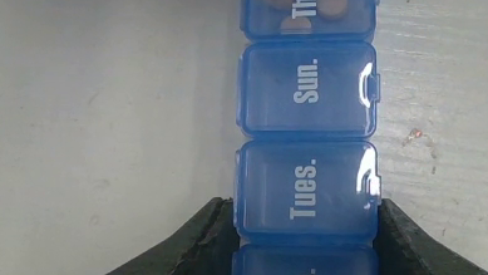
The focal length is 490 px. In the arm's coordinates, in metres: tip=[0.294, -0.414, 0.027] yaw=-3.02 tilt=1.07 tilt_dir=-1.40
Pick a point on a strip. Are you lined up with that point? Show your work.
Strip: pixel (306, 91)
Where the gripper would land if lowered straight down: (306, 211)
Offset right in the picture: about 0.002 m
Offset up in the picture: about 0.032 m
Picture right, in the arm's axes = (cos(yaw), sin(yaw)) = (cos(-3.02), sin(-3.02)) = (-0.993, -0.121)
Picture up, in the arm's axes = (-sin(yaw), cos(yaw)) = (0.121, -0.993)
Move = offset right * picture right + offset up * picture up = 0.002 * (-0.993, -0.121) + 0.032 * (0.121, -0.993) = (0.002, -0.032) m
Target = tip + move = (0.294, -0.414) + (0.002, -0.032) = (0.296, -0.446) m
Length of the move = sqrt(0.002^2 + (-0.032)^2) = 0.032 m
Lined up (within 0.02 m)? 0.032 >= 0.02, so no
